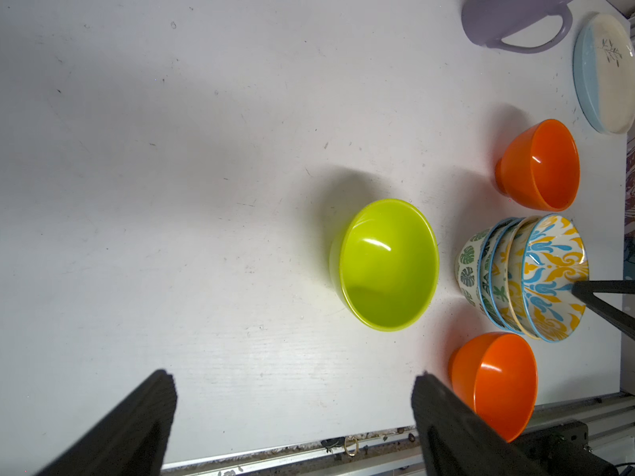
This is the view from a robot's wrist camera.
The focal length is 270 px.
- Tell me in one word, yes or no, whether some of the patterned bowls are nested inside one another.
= Yes
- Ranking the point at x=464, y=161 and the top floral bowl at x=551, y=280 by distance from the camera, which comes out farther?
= point at x=464, y=161
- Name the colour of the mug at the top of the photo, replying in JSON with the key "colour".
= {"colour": "purple"}
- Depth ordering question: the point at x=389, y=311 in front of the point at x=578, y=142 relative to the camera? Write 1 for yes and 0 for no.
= 1
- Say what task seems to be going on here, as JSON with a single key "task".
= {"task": "stacking or sorting bowls on a table"}
